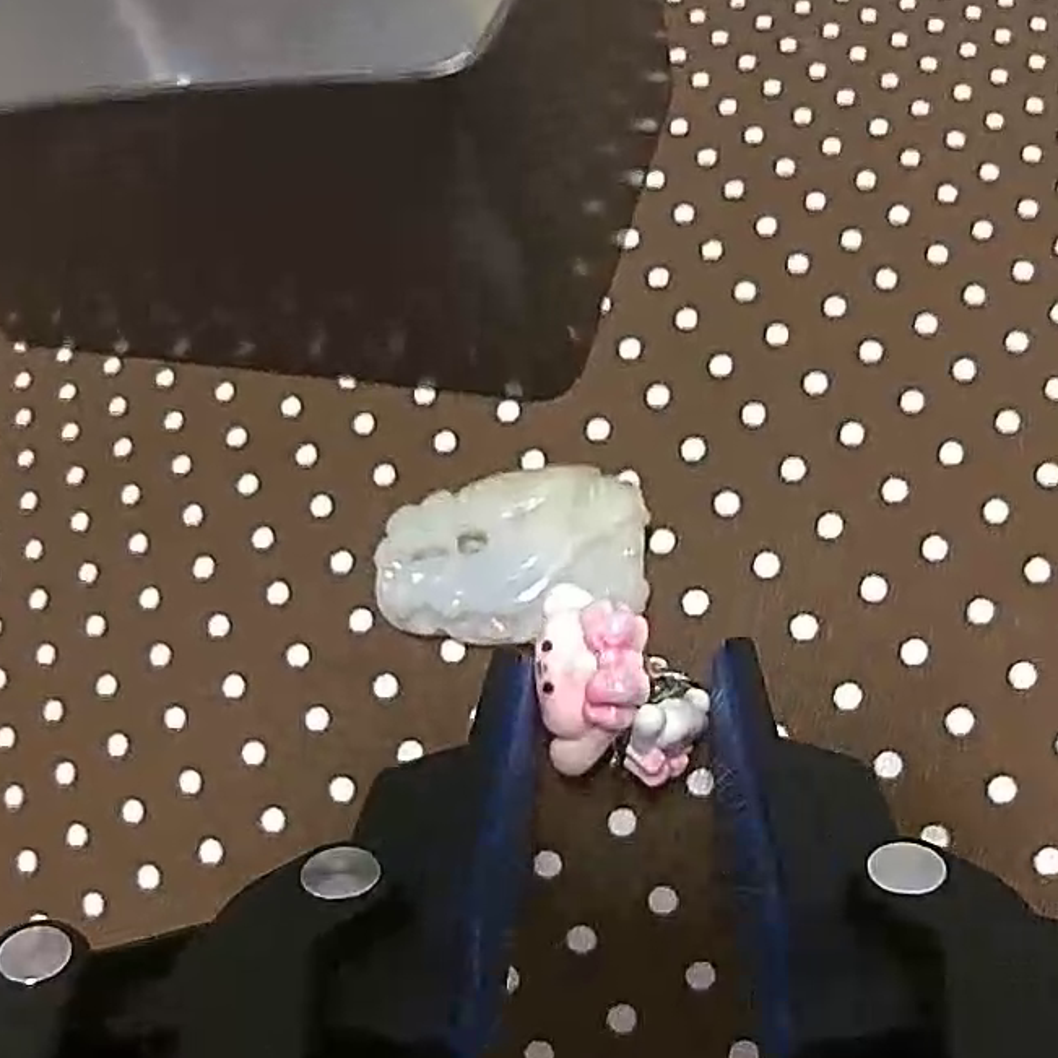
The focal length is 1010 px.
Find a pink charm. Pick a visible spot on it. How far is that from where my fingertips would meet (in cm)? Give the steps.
Where the fingertips would meet: at (622, 720), depth ≈ 12.9 cm
Pink charm: at (592, 680), depth ≈ 13.2 cm
Ahead = object depth - fingertip depth = 13.2 - 12.9 = 0.3 cm
Right of the fingertips ≈ -0.4 cm
Down from the fingertips ≈ -0.5 cm
Straight-line distance = √(ahead² + right² + down²) = √(0.3² + (-0.4)² + (-0.5)²) = 0.7 cm
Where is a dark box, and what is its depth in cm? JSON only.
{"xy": [338, 99], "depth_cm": 12.5}
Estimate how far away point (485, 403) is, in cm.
17.7
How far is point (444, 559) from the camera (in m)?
0.15
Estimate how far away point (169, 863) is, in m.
0.14
